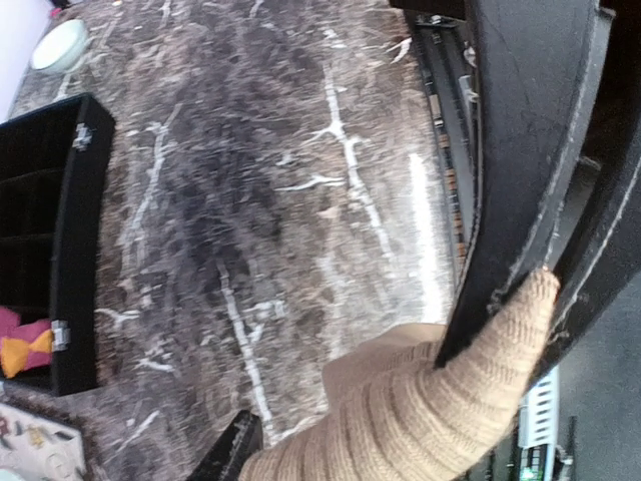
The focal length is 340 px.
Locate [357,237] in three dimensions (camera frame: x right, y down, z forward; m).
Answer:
(0.046, -0.004, 0.352)

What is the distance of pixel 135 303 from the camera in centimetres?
34.9

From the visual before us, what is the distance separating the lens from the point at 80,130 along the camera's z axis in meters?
0.320

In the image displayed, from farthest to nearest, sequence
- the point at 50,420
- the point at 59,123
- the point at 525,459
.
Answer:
the point at 59,123 > the point at 50,420 > the point at 525,459

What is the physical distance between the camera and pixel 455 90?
387mm

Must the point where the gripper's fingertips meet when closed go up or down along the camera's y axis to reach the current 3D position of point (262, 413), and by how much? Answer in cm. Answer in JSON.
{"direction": "down", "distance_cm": 12.0}

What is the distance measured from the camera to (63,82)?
1.439ft

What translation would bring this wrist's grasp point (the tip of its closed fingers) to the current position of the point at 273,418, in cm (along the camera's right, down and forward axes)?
(-4.1, 12.4, 22.3)

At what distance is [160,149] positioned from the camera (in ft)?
1.280

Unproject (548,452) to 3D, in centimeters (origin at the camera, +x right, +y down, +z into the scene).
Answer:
(27.4, 24.4, 28.1)

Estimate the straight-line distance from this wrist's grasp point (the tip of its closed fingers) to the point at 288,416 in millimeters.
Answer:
255

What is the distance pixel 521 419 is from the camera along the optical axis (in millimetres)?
294

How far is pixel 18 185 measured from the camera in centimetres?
33.9

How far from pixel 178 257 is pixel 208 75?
0.246 m

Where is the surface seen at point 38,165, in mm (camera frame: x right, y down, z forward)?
(-369, -102, 353)

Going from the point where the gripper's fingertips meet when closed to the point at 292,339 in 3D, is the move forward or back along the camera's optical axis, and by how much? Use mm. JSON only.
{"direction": "forward", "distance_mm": 241}

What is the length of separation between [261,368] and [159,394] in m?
0.122

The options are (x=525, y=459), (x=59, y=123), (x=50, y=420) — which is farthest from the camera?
(x=59, y=123)

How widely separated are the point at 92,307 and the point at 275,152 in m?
0.282

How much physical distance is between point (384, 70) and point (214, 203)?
0.269m

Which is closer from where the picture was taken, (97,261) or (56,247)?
(56,247)

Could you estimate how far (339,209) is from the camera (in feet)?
1.181

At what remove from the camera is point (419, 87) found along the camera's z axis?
39.1cm

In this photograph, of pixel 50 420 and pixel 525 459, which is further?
pixel 50 420

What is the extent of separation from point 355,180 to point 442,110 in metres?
0.149

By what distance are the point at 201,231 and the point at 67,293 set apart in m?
0.167

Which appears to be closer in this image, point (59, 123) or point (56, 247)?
point (56, 247)
